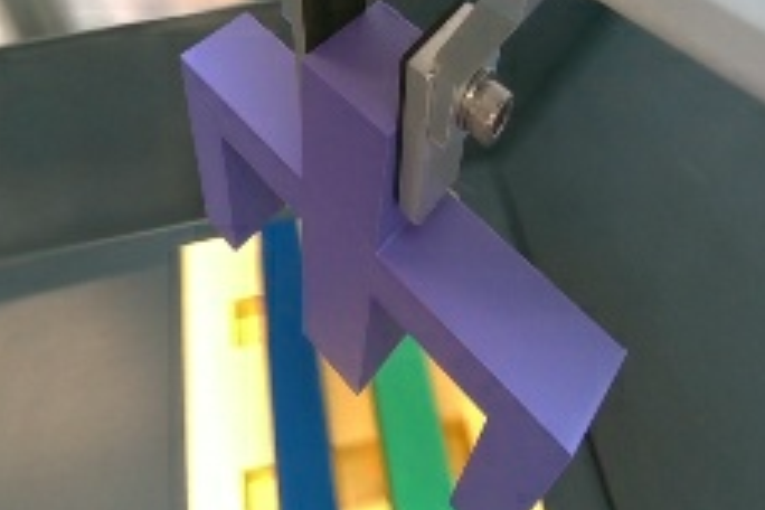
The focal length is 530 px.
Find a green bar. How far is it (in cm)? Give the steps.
Location: (411, 427)
Edge pixels: (387, 454), (443, 445)
Apparent span = sqrt((443 - 387)^2 + (454 - 445)^2) = 57 px
Real span: about 3.6 cm
Distance from the camera = focal length * real span / apparent span = 530 * 3.6 / 57 = 33.5 cm
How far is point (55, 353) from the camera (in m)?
0.45
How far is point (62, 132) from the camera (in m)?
0.43
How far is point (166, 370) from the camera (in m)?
0.44
